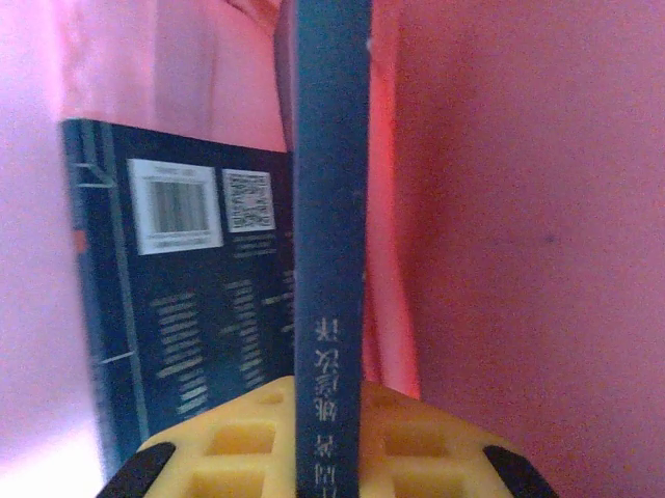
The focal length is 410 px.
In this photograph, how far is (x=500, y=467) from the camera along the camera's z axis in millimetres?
58

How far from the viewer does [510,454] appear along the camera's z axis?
6.1 cm

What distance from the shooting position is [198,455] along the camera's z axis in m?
0.060

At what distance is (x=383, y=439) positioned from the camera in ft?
0.223

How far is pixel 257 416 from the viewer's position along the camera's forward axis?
7.2 cm

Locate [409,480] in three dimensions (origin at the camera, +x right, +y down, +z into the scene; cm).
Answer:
(1.2, 3.3, 5.8)

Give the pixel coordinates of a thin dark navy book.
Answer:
(330,208)

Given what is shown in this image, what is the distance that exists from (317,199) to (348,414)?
0.029 metres

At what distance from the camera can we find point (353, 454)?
55 millimetres

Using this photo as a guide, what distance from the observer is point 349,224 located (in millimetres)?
52

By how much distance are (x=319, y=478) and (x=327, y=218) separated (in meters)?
0.035

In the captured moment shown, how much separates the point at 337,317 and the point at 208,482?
0.031 meters

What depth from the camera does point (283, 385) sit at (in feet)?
0.281

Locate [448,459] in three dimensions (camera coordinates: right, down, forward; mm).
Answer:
(18, 31, 60)
